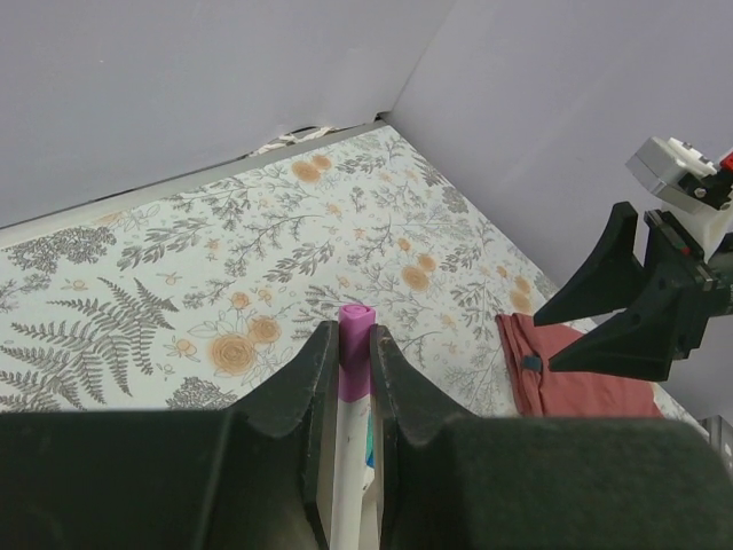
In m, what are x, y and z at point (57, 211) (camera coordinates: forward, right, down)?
(0.420, -0.283, -0.064)

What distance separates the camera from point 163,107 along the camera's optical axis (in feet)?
1.420

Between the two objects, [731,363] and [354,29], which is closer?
[354,29]

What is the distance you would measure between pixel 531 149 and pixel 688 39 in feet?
0.737

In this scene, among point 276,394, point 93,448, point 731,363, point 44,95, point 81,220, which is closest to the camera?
point 93,448

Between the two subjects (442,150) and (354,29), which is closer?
(354,29)

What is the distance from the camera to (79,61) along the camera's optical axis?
1.110ft

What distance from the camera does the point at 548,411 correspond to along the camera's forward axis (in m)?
0.517

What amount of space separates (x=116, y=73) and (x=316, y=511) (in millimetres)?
414

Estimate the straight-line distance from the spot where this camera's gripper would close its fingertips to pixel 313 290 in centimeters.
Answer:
33.9

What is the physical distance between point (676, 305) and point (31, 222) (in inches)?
20.11

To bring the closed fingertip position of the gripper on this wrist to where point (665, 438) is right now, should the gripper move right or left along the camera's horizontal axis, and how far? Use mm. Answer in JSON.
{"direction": "right", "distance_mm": 24}

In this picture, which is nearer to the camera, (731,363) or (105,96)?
(105,96)

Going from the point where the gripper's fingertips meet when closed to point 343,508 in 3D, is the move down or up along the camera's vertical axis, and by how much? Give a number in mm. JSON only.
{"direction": "down", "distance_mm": 66}

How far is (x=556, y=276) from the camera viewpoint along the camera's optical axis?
758 mm

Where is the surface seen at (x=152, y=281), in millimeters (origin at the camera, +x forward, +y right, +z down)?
(406, -186, 2)

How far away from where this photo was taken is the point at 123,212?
1.425 ft

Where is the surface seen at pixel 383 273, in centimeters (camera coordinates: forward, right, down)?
(55.2, 3.1, -0.7)

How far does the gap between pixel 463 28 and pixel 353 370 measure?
0.708 meters

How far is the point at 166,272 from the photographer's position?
1.372 ft

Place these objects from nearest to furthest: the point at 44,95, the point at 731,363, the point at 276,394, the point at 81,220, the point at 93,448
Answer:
the point at 93,448
the point at 276,394
the point at 44,95
the point at 81,220
the point at 731,363

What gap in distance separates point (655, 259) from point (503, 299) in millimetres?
316

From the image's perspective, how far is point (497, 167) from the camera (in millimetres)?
744

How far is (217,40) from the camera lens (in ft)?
1.381

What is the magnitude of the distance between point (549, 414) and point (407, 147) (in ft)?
1.552

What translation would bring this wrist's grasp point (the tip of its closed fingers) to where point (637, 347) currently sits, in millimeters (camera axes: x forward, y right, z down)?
(171, 203, 31)

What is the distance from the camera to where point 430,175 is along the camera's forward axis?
0.742 metres
